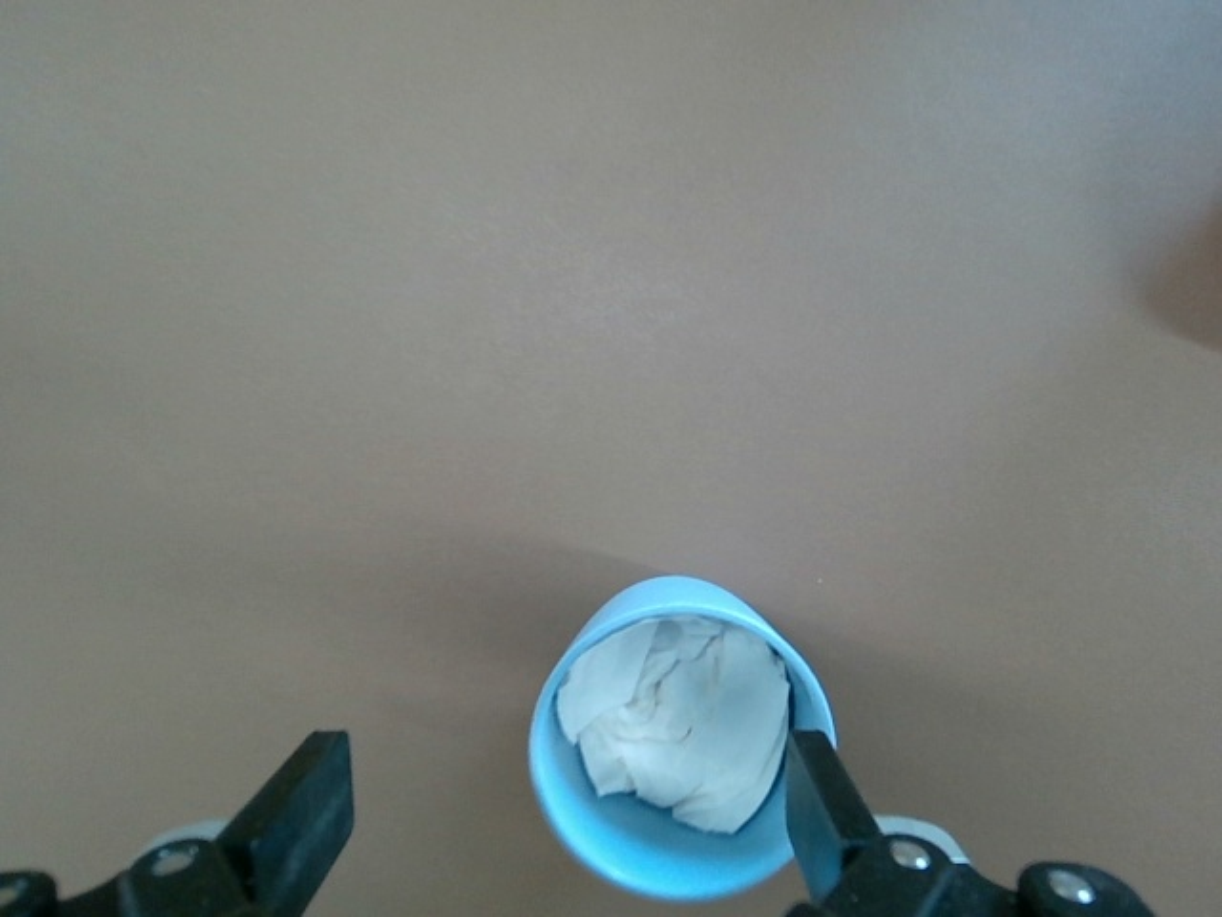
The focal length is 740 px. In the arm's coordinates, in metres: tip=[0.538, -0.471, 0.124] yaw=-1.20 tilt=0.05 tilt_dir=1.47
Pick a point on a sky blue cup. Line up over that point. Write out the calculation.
Sky blue cup: pixel (625, 839)
Spot straight below the gripper: (588, 673)
Gap right in the image ~ 0.009 m
Gap up in the image ~ -0.045 m
Image right, in the arm's axes = (cos(yaw), sin(yaw)) = (cos(-1.20), sin(-1.20)) = (0.362, -0.932)
Image up, in the arm's axes = (-sin(yaw), cos(yaw)) = (0.932, 0.362)
Move = gap right * image right + gap up * image up = 0.009 * (0.362, -0.932) + (-0.045) * (0.932, 0.362) = (-0.039, -0.025) m
Target = tip + move = (0.538, -0.471) + (-0.039, -0.025) = (0.499, -0.496) m
Length of the move = sqrt((-0.039)**2 + (-0.025)**2) = 0.046 m
Lined up to begin with (within 0.02 m)? 0.046 >= 0.02, so no
